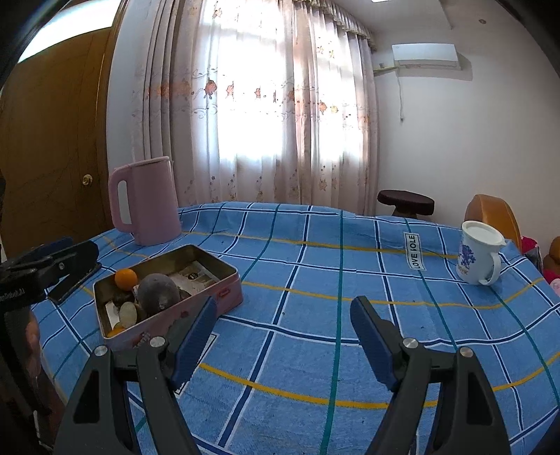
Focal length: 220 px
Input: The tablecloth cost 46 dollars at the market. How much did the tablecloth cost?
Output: The tablecloth cost 46 dollars.
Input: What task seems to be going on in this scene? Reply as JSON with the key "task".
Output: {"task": "picking up or sorting items on a table with a gripper"}
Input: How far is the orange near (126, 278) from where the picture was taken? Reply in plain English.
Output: About 25.1 centimeters.
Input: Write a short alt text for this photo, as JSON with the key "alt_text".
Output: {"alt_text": "Dark gripper fingers over a table with a blue striped cloth, holding a pink jug, a box of round items and a white mug, with a curtained window behind"}
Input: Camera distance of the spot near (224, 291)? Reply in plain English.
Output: Somewhere near 26.1 centimeters.
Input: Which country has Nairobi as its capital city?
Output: Nairobi is the capital city of Kenya.
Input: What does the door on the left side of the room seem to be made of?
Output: The door seems to be made of wood.
